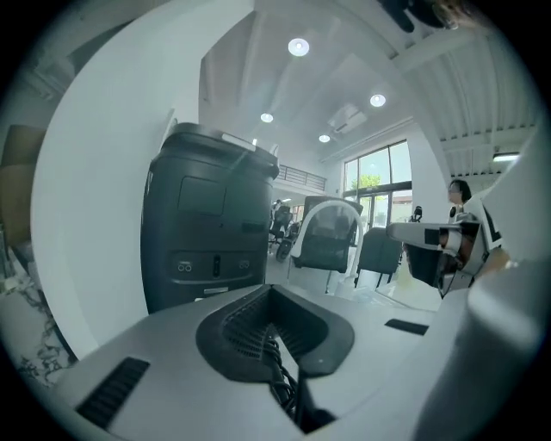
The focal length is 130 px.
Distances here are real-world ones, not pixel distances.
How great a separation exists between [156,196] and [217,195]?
0.212 meters

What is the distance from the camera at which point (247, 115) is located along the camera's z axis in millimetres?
5014

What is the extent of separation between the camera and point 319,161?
670.3 centimetres

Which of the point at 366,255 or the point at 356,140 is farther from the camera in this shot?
the point at 356,140

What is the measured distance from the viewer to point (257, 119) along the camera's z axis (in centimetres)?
524.1

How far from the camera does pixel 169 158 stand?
34.6 cm

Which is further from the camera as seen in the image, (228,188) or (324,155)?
(324,155)

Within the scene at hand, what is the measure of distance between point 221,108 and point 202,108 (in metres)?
0.822

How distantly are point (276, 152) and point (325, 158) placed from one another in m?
2.591

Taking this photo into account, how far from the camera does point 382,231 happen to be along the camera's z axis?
96.5cm

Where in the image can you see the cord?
(283, 383)

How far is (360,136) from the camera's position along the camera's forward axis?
4.562 meters

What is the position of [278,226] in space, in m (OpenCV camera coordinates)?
(0.094, 0.150, 3.475)

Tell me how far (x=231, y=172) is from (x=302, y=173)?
22.471ft

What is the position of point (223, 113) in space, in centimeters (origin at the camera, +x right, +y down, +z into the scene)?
(-231.8, -483.6, 463.8)

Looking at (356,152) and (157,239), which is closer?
(157,239)

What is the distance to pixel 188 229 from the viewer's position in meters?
0.392

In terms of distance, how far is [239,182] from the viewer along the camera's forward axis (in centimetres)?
48.7
